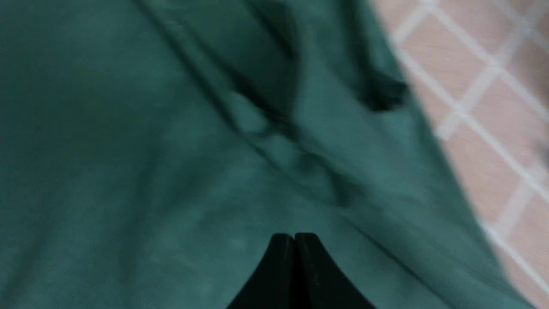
pixel [121, 50] range from camera ... 16.8cm.
distance camera to pixel [241, 29] ... 17.8cm.
viewer distance to pixel [261, 280] ... 8.7cm.
pixel [197, 37] depth estimate ... 17.3cm.
estimated depth of pixel [508, 152] ... 19.5cm.
